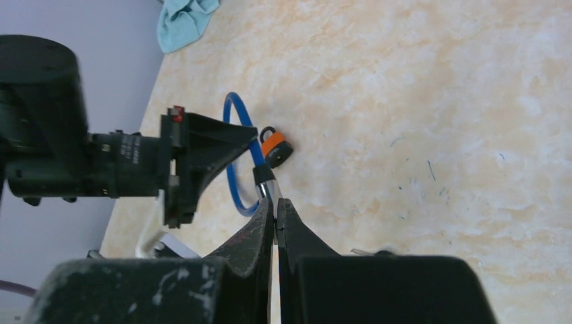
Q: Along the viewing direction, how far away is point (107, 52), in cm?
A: 74.0 centimeters
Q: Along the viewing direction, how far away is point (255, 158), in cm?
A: 32.3 centimeters
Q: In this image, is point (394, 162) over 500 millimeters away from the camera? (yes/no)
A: no
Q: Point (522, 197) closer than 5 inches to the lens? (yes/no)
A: no
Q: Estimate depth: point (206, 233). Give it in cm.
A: 51.8 centimeters
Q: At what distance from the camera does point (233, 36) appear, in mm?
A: 629 millimeters
